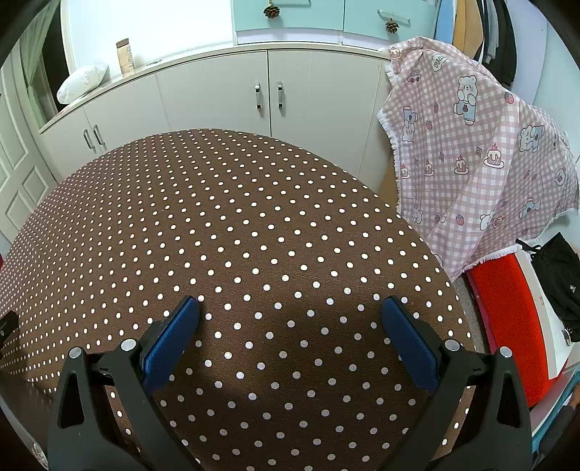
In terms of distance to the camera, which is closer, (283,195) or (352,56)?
(283,195)

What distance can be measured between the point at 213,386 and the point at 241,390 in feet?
0.046

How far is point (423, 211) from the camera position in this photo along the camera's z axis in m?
0.622

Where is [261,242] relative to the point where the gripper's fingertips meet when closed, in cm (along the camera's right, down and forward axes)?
(-1.8, -3.3, 0.7)

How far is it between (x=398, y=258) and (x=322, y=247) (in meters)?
0.048

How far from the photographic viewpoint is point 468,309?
680 mm

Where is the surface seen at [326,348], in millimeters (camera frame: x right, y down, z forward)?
(18, 54, 98)

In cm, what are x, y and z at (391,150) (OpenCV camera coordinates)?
(41.7, -35.4, 80.4)

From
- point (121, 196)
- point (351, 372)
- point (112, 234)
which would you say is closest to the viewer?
point (351, 372)

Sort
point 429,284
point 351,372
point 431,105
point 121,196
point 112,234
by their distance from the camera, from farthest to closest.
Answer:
1. point 431,105
2. point 121,196
3. point 112,234
4. point 429,284
5. point 351,372

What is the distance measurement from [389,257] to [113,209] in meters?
0.228

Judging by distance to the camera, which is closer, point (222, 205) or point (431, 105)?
point (222, 205)

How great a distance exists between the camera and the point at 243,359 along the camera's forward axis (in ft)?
0.313

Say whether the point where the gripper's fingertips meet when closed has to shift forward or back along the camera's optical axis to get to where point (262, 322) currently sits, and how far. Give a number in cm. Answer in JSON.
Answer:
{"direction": "back", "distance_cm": 2.2}

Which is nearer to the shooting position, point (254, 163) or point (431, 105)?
point (254, 163)

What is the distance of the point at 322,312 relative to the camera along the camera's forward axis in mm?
109

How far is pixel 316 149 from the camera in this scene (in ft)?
2.647

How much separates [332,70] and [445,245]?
61.0 cm

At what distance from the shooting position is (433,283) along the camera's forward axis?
11.5 cm

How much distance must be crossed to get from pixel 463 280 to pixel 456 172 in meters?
0.573

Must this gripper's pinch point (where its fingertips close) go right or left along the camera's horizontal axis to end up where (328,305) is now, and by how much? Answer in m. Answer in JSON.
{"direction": "right", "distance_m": 0.019}

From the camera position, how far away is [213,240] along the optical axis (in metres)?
0.138

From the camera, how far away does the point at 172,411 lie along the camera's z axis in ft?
0.244

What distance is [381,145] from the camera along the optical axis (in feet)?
2.594

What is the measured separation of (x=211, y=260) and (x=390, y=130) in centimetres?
80.0

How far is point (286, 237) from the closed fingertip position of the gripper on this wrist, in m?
0.037

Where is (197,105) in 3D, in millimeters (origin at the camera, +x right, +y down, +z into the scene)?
(-310, -441, 619)
